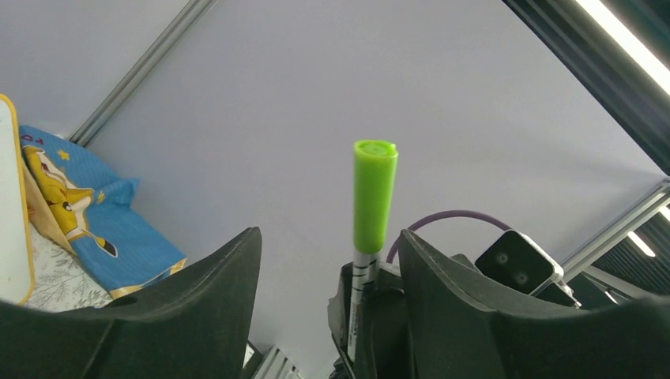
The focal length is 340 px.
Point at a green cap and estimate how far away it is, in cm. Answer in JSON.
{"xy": [375, 153], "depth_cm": 9.3}
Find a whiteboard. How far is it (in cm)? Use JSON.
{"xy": [17, 279], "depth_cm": 44.1}
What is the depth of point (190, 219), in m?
0.851
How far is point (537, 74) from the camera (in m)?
0.711
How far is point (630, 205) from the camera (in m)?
0.703
